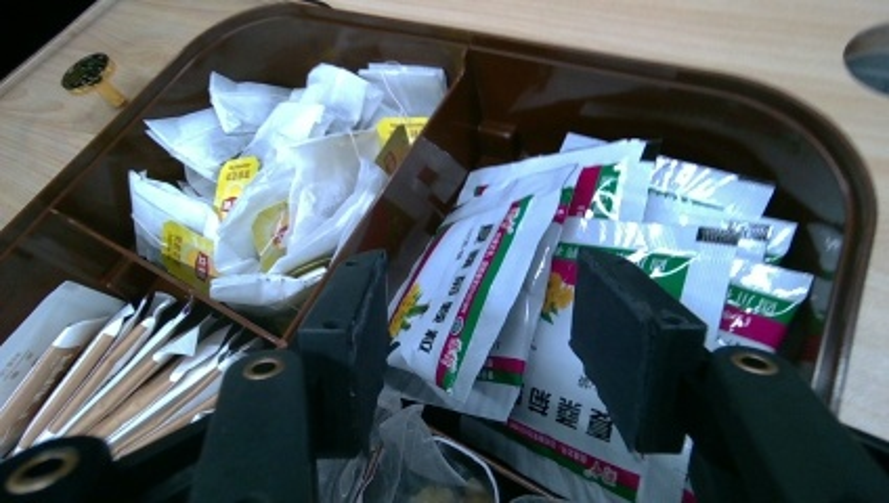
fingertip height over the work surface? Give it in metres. about 0.069 meters
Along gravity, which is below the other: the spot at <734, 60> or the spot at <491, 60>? the spot at <734, 60>
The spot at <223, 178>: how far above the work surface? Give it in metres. about 0.042 meters
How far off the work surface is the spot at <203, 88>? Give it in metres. about 0.047 meters
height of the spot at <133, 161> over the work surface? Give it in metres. about 0.048 meters
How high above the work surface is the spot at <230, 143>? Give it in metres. about 0.041 meters
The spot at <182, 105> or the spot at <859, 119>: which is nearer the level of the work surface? the spot at <859, 119>
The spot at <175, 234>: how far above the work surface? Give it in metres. about 0.044 meters
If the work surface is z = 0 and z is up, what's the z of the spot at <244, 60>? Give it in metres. about 0.046 meters
